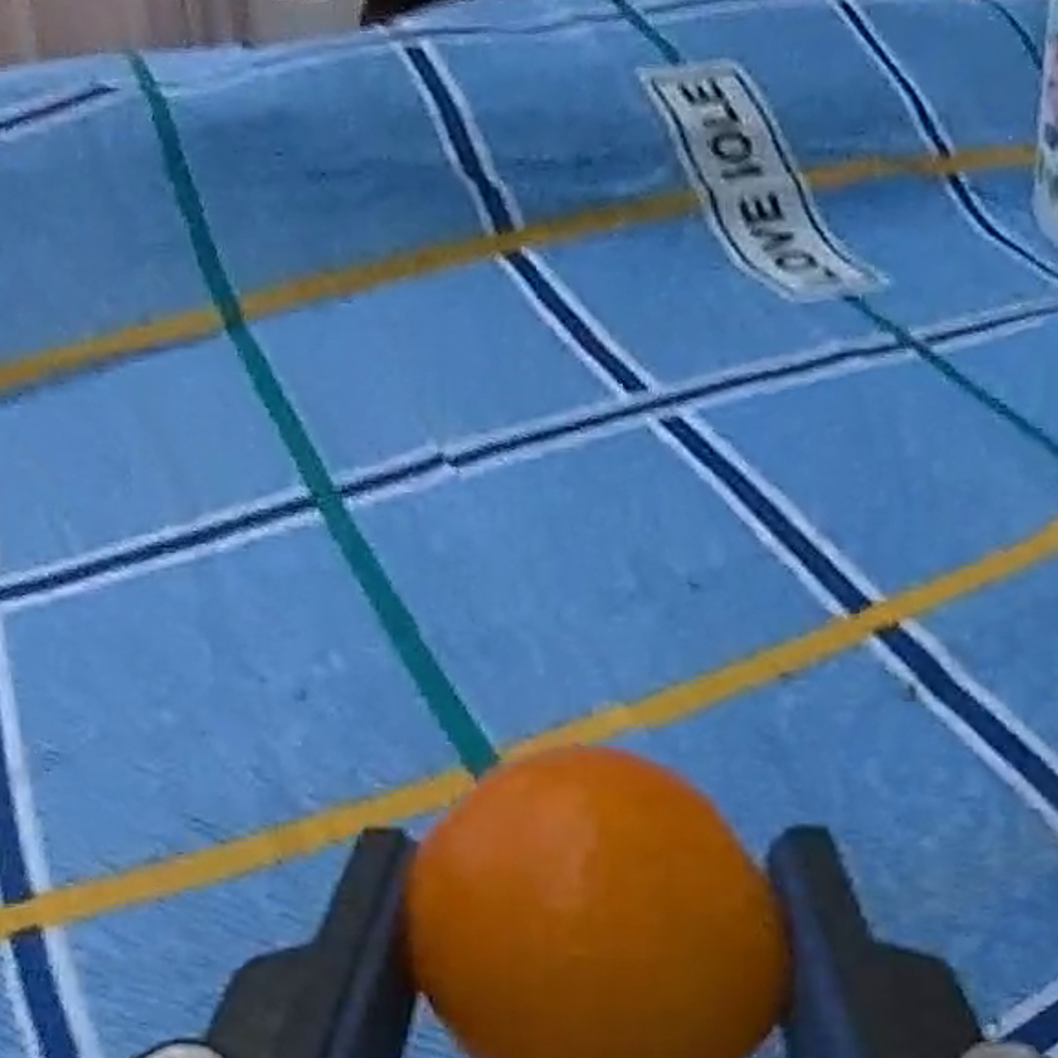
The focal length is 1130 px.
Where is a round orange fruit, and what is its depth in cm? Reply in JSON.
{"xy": [599, 941], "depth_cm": 9.6}
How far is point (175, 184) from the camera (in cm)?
27.2
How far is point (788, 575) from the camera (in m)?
0.21
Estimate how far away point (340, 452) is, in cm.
23.7
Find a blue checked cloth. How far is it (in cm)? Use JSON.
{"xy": [68, 493], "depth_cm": 22.6}
